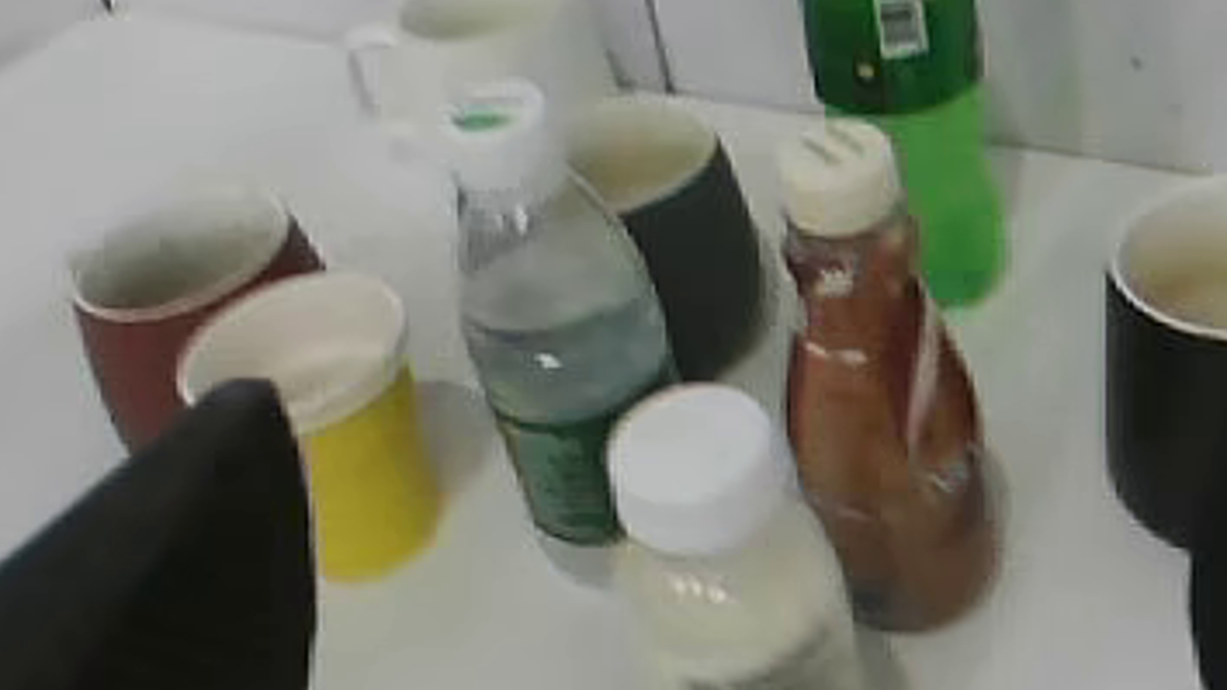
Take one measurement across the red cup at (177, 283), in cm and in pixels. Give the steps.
Actual size: about 8.2 cm
Opposite edges: (93, 368), (267, 194)
Size in pixels = sqrt((267 - 93)^2 + (368 - 194)^2) = 246 px
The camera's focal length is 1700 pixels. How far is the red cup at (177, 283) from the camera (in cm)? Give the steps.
Distance = focal length * actual size / size in pixels = 1700 * 8.2 / 246 = 56.7 cm
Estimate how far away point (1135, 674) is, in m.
0.464
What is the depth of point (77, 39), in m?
1.001
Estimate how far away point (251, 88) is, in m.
0.899
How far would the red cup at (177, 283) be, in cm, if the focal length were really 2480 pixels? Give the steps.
Distance = focal length * actual size / size in pixels = 2480 * 8.2 / 246 = 82.7 cm
